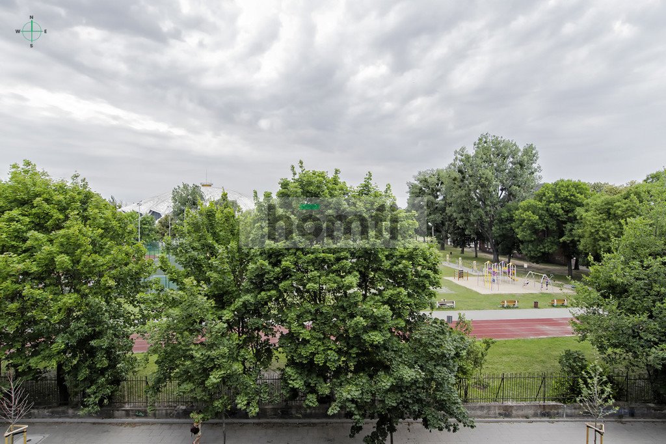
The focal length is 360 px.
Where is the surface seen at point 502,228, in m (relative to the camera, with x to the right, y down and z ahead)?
(24.47, 0.99, 52.22)

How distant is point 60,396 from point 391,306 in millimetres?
13651

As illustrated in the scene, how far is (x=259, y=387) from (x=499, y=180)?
5078 centimetres

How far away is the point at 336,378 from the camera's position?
1163 cm

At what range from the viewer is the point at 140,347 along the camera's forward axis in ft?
69.1

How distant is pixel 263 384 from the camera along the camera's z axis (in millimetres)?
11789

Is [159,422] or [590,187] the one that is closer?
[159,422]

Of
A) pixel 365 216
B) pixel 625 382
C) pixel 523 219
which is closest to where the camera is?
pixel 365 216

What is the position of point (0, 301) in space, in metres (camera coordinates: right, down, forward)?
(-11.19, 2.66, 12.16)

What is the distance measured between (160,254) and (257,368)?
220 inches

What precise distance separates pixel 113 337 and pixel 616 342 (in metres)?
18.3

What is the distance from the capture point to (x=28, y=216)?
13352mm

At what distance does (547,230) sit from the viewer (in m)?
45.8

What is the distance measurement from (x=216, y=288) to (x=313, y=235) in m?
3.87

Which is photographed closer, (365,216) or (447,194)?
(365,216)

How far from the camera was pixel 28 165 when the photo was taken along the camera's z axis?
14.6 metres

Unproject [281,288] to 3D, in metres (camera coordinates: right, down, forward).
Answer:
(-1.65, 2.16, 11.70)

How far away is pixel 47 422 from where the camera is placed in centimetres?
1362

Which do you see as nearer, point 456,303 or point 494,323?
point 494,323

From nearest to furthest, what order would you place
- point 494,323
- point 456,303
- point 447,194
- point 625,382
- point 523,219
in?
point 625,382 → point 494,323 → point 456,303 → point 523,219 → point 447,194

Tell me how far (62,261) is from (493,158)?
53.0 m

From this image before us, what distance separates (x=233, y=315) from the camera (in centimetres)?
1236

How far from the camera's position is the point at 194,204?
220ft
